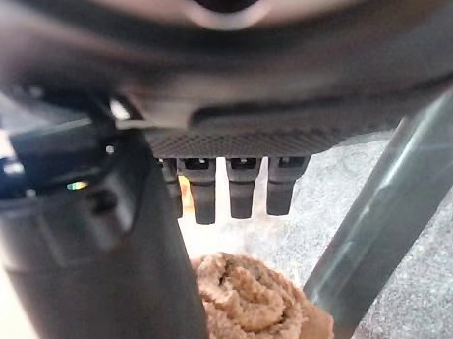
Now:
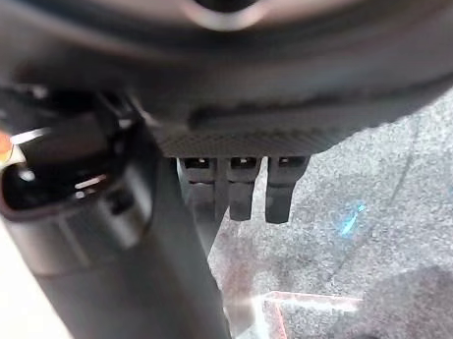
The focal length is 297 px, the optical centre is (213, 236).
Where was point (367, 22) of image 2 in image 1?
on the gripper
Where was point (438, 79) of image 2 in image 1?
on the gripper
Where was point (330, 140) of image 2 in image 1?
on the gripper
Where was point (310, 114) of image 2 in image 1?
on the gripper
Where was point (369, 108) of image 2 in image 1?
on the gripper
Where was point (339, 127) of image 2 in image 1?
on the gripper
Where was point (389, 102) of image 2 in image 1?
on the gripper
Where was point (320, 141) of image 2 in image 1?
on the gripper
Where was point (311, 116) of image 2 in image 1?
on the gripper
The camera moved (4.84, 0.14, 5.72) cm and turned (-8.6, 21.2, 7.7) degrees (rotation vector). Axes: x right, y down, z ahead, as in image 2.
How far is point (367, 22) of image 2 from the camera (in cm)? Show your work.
In image 1: it moves with the camera, so can't triangulate
Depth by eye ≈ 4.2 cm
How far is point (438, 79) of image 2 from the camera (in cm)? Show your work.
In image 1: it moves with the camera, so can't triangulate
Depth by eye ≈ 5.2 cm
